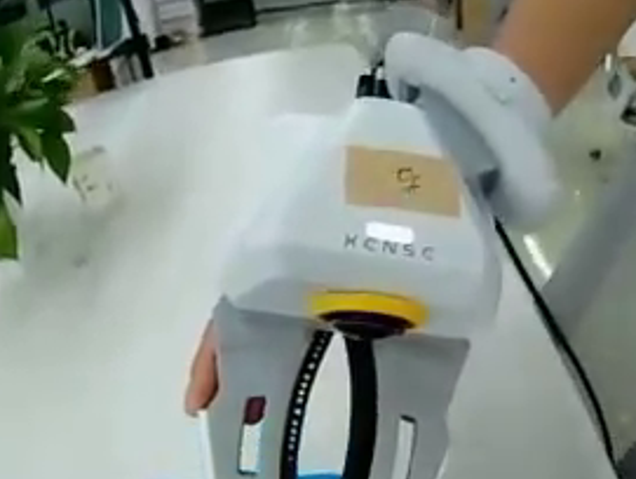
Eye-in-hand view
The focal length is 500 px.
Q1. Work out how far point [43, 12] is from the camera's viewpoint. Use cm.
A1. 471.6 centimeters.

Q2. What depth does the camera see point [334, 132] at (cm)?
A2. 11.3 centimeters.

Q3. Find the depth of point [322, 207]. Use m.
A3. 0.103 meters.

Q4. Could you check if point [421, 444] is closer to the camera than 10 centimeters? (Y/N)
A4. N.

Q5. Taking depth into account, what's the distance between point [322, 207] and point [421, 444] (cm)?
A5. 9.3 centimeters.

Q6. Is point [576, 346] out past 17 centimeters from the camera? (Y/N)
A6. Y.

